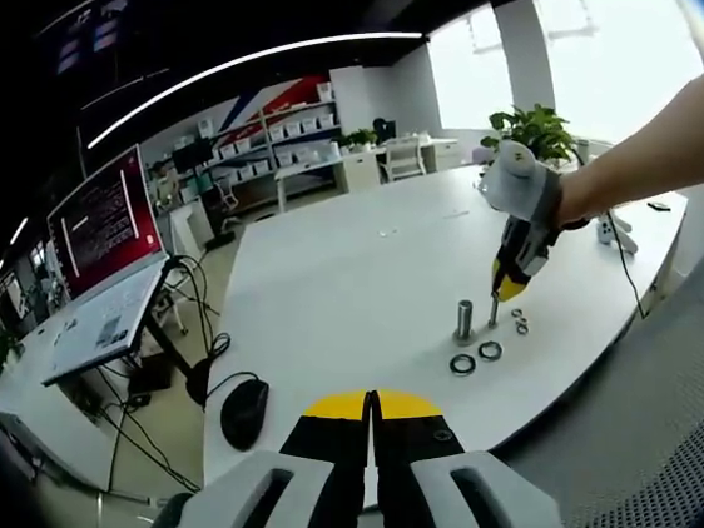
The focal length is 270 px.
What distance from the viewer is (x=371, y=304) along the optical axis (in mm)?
477

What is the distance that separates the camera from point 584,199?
0.193 meters

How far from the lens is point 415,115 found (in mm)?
4595

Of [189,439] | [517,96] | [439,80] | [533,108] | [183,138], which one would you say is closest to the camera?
[189,439]

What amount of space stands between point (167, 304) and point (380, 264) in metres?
2.211

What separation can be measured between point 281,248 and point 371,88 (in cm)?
545.0

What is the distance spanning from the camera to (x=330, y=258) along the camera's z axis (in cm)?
68.1

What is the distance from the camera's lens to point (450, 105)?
351.5 centimetres

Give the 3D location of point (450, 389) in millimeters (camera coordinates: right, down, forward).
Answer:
(121, 157, 288)

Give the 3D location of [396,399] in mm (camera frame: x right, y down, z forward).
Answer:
(16, 51, 90)

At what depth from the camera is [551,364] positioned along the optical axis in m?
0.262

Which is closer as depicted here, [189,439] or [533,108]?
[189,439]

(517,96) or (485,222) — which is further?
(517,96)

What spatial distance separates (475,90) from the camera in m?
2.856

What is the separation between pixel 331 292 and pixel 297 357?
17.5cm

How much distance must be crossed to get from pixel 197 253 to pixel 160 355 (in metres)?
1.918

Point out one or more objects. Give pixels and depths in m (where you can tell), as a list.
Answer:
- stud (465, 318): 0.328 m
- potted plant (531, 130): 0.758 m
- black mouse (244, 413): 0.285 m
- red-lit monitor (105, 219)

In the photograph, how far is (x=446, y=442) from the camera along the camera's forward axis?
0.199 feet
